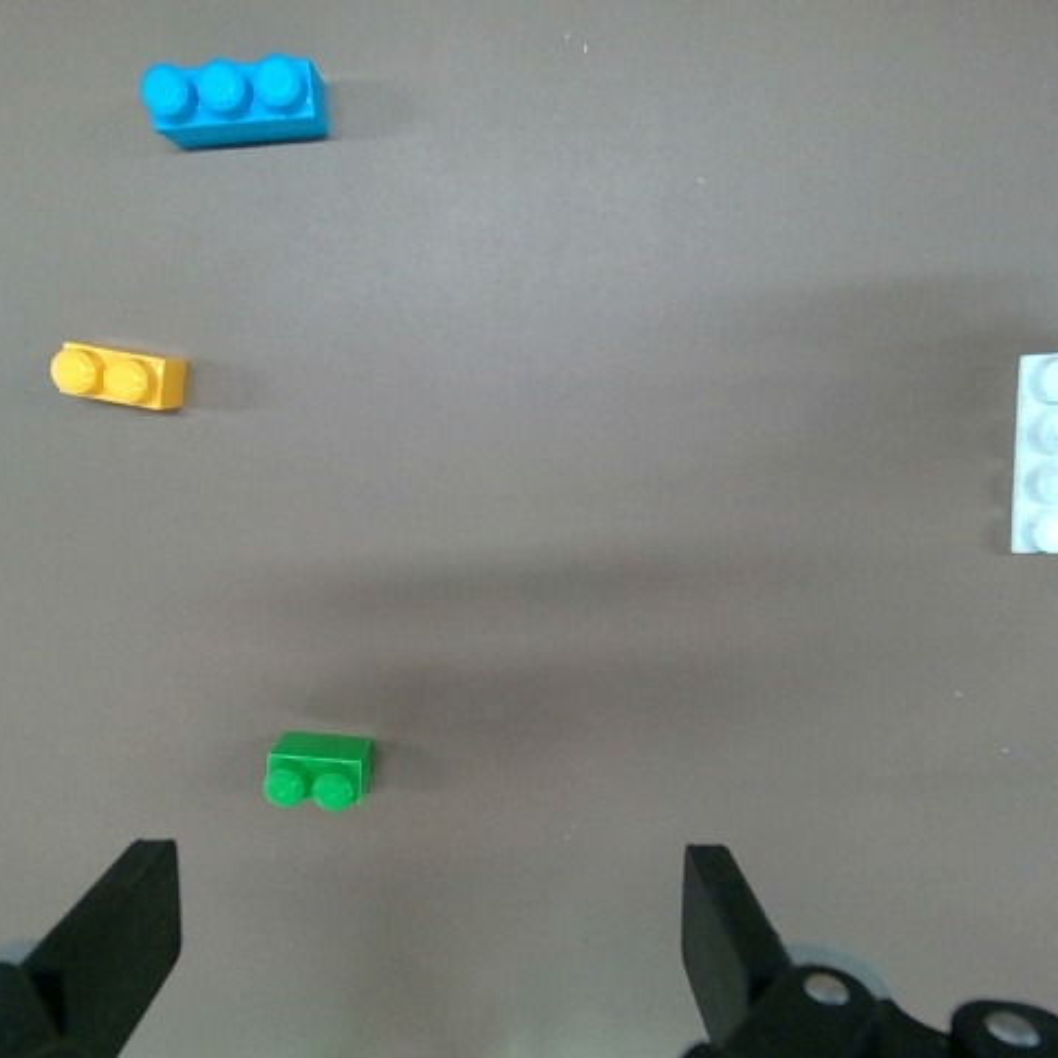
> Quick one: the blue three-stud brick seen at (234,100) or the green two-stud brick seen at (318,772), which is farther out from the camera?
the green two-stud brick
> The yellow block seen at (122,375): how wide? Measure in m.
roughly 0.034 m
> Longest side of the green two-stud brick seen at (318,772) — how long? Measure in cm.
roughly 6.8 cm
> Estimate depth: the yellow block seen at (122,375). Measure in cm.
roughly 50.1 cm
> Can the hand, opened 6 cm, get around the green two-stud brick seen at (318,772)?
yes
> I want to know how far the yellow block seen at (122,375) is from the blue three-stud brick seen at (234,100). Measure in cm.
roughly 16.8 cm
